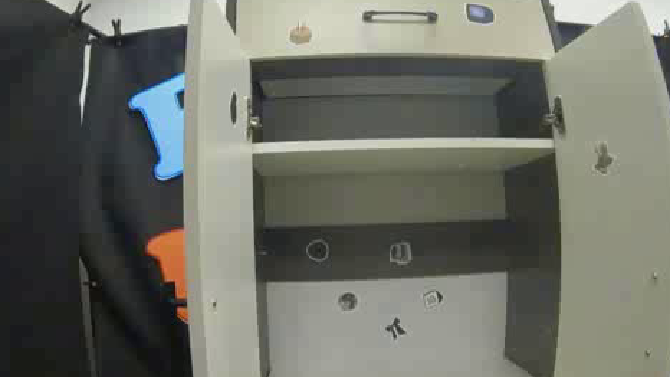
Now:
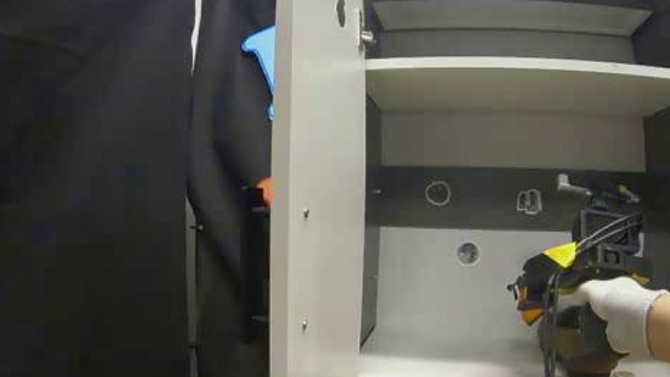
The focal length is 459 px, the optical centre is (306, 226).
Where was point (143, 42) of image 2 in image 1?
[37, 100]
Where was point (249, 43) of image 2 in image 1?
[136, 101]
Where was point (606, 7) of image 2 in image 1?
[472, 78]
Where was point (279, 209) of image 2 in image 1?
[196, 300]
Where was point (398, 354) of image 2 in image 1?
out of view
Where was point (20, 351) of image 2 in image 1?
out of view
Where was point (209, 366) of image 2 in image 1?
out of view
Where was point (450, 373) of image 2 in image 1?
out of view
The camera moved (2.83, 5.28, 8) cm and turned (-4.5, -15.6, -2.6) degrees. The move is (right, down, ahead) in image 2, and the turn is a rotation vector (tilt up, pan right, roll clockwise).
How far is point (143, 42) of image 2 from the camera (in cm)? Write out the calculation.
Match in image 1: (37, 100)
Lens distortion: too large to triangulate
Estimated depth ≈ 99.6 cm
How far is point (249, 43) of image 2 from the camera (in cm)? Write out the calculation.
Match in image 1: (136, 101)
Lens distortion: too large to triangulate
Estimated depth ≈ 117.8 cm
